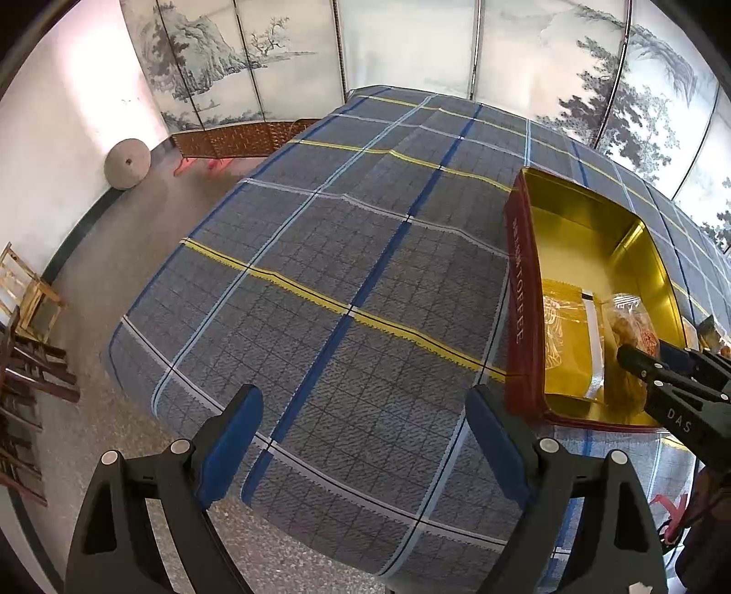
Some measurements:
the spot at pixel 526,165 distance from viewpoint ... 0.30 meters
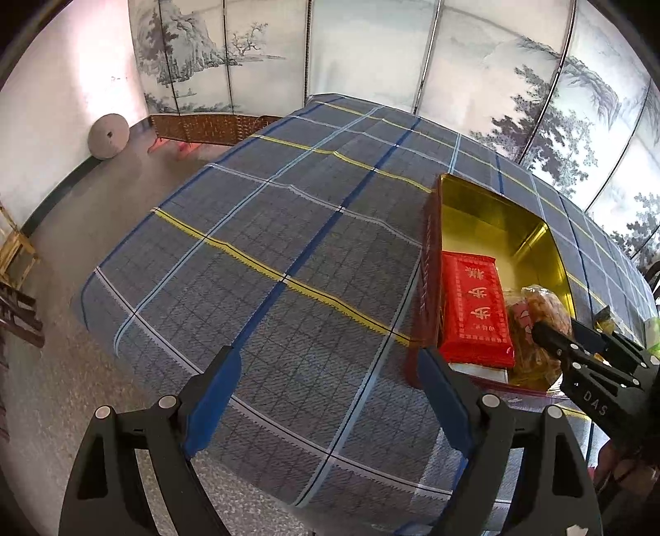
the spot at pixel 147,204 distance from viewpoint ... 1.20 meters
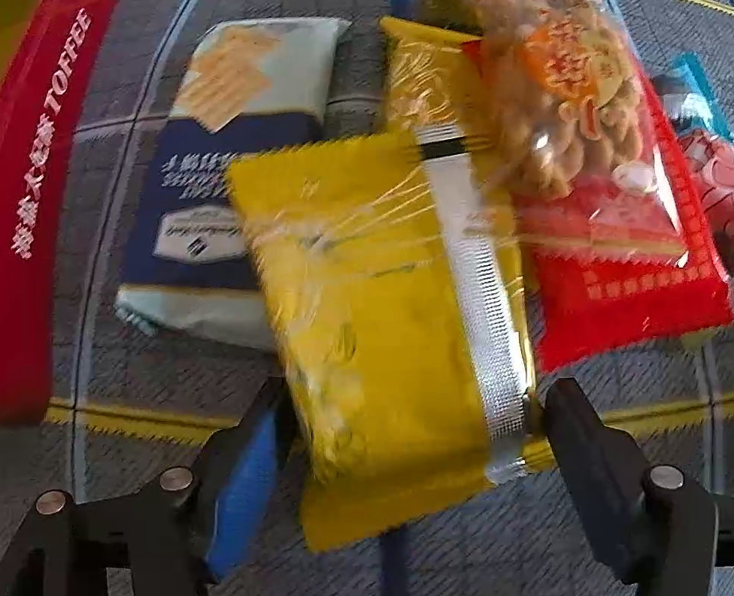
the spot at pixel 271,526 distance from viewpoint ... 0.11 meters
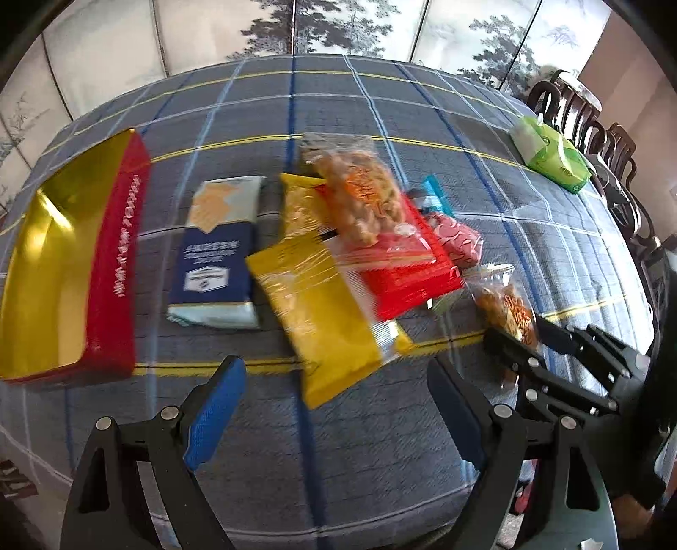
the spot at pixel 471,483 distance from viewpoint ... 0.12 meters
